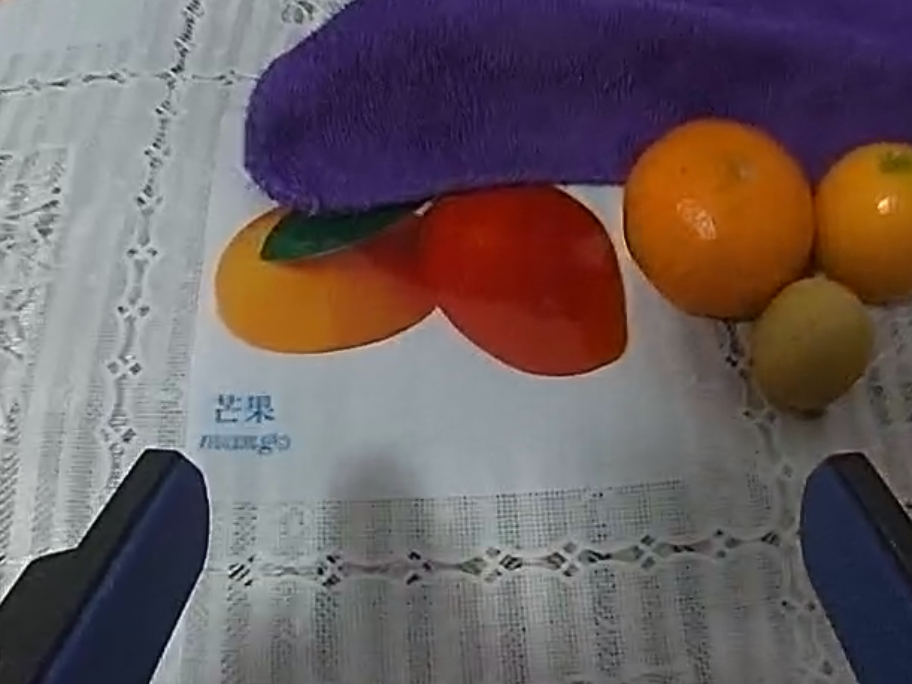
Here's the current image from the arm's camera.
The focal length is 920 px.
Determine whether the big orange at x=723, y=218 is wider than 20 mm. Yes or no?
=> yes
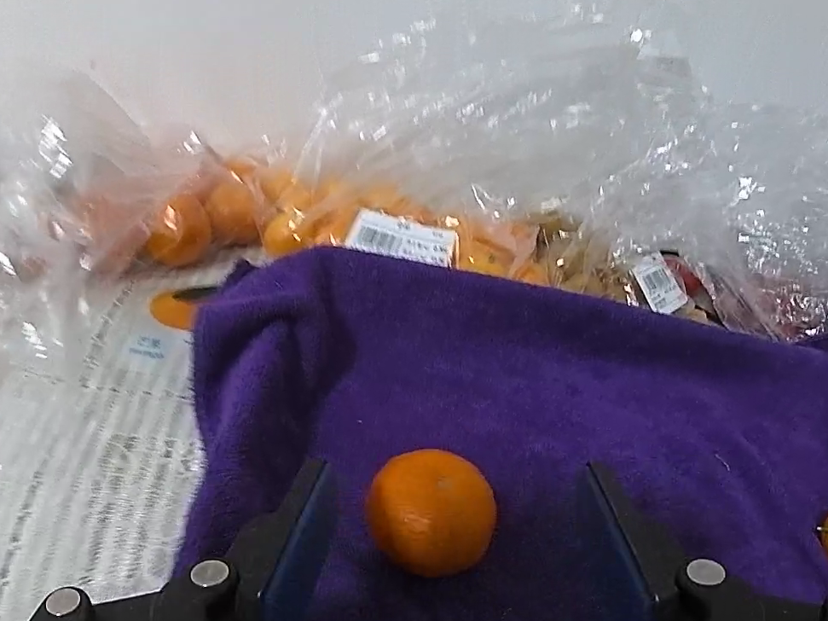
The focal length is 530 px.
Determine whether the small orange at x=430, y=505 is wider than 59 mm. Yes or no?
=> no
